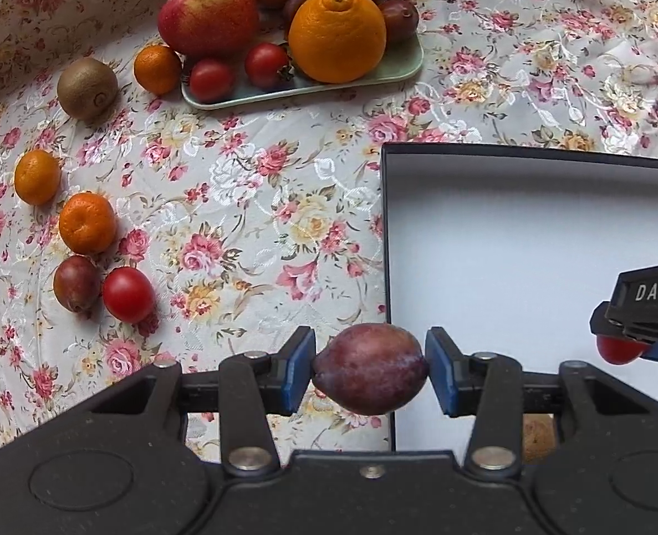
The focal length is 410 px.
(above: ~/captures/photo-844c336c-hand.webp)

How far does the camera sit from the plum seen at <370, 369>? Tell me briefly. Around 11.6 cm.
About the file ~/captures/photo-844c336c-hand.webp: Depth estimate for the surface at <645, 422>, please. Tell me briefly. About 5.7 cm from the camera.
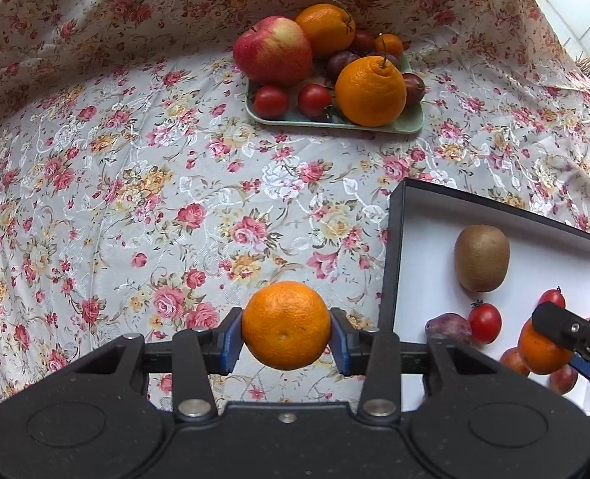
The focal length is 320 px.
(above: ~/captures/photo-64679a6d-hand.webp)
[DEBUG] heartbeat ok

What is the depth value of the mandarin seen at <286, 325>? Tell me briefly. Somewhere near 12.6 cm.
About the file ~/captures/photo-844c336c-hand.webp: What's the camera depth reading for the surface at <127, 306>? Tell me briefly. Maybe 23.4 cm.
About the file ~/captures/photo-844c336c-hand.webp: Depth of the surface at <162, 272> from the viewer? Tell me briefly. The camera is 26.1 cm from the surface at <162, 272>.
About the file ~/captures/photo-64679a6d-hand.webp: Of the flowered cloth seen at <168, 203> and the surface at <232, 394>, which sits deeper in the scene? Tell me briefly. Probably the flowered cloth seen at <168, 203>.
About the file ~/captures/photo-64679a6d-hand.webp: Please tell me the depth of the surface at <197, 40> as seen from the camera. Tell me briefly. The camera is 32.1 cm from the surface at <197, 40>.
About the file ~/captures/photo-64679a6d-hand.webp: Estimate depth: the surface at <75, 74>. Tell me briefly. About 31.4 cm.
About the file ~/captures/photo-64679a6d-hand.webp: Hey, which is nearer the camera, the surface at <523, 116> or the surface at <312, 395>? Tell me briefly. The surface at <312, 395>, by the look of it.
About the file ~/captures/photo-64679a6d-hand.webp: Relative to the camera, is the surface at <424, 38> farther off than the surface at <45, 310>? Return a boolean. true
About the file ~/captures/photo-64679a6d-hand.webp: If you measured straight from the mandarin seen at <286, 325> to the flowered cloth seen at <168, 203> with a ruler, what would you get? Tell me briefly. ~19.1 cm
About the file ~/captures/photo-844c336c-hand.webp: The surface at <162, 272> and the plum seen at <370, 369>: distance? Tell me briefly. The distance is about 19.2 cm.
